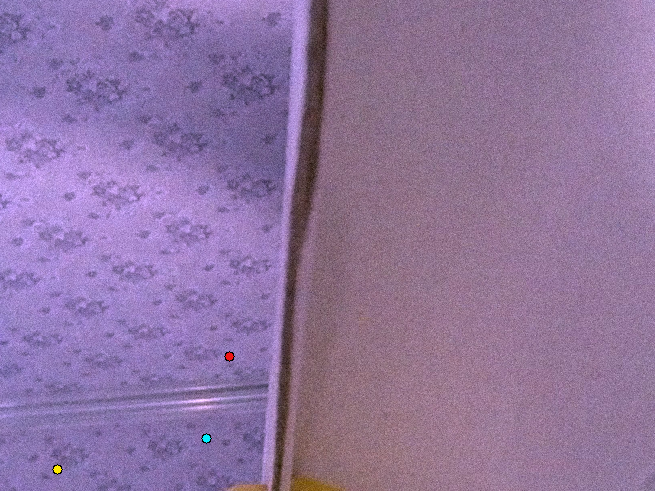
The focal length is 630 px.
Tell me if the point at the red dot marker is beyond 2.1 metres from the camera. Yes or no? No.
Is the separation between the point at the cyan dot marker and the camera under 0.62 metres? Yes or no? No.
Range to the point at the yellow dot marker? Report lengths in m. About 0.795 metres.
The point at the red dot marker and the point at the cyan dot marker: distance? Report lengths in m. About 0.122 metres.
